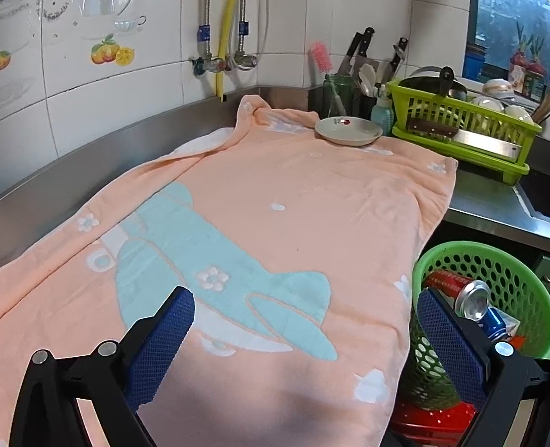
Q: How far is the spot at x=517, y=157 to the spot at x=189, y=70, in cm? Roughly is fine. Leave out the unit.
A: 83
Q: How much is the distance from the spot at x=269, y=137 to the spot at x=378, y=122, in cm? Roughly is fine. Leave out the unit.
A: 31
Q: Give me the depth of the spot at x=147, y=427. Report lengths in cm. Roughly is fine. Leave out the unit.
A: 17
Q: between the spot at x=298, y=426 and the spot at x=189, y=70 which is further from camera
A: spot at x=189, y=70
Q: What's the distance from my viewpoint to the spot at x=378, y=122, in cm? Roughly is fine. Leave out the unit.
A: 71
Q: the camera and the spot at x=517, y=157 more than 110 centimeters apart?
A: nope
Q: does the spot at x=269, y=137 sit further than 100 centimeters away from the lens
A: nope
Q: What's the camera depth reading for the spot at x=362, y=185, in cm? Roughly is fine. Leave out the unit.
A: 49
